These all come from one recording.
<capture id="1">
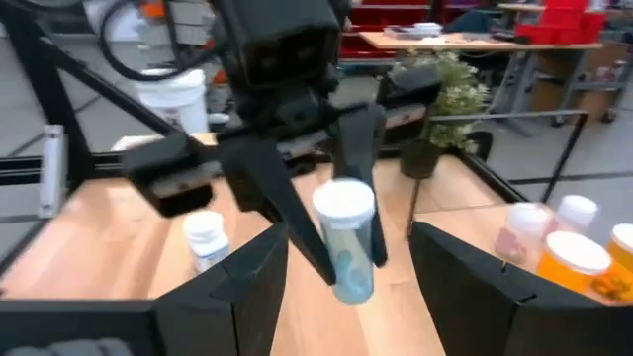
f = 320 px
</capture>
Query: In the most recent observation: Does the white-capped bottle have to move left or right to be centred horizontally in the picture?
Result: Right.
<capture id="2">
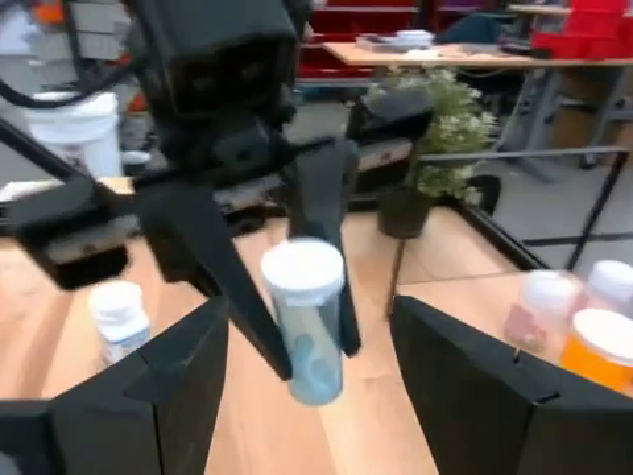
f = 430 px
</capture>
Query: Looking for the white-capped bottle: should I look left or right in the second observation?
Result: Left.
